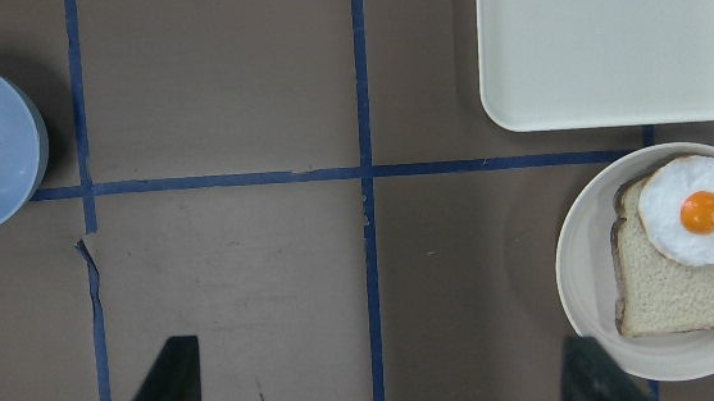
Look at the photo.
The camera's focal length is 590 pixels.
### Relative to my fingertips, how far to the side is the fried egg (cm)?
right: 27.2 centimetres

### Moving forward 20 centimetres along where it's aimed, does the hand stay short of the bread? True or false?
true

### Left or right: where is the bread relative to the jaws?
right

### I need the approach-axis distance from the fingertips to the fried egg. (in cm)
31.7 centimetres

